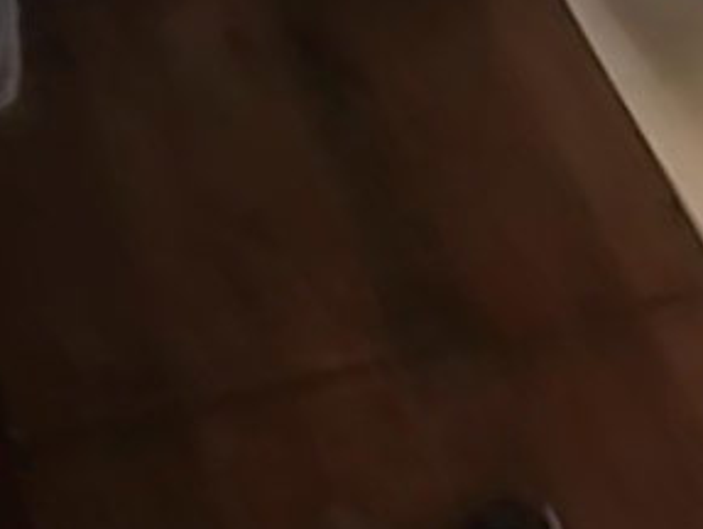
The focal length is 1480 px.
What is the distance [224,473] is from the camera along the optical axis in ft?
2.327

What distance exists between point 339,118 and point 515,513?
29.5 centimetres

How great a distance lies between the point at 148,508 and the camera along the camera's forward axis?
0.690m

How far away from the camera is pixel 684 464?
0.748 metres

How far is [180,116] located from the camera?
868 millimetres

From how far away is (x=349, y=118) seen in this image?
878mm

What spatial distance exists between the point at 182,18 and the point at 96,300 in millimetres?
174

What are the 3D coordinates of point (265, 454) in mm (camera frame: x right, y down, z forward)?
(-42, 93, 718)

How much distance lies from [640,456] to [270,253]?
0.265 m

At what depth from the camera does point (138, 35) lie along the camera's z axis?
2.824 feet

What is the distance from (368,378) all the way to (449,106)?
0.658ft

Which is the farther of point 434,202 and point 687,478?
point 434,202

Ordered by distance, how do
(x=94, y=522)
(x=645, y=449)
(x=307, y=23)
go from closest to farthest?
(x=94, y=522) < (x=645, y=449) < (x=307, y=23)

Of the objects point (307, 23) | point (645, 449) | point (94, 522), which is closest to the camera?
point (94, 522)

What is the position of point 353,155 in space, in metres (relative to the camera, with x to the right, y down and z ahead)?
(0.001, -0.064, 0.880)

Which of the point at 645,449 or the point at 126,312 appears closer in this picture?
the point at 645,449

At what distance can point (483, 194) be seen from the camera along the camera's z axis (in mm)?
894

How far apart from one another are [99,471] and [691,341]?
0.319 m

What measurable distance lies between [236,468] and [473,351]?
144mm

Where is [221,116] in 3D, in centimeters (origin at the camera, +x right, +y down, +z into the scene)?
(-7.7, -8.7, 87.4)

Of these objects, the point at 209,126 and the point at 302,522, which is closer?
the point at 302,522

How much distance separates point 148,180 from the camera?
871 millimetres

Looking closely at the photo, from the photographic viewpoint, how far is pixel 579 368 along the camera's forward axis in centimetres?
77.2
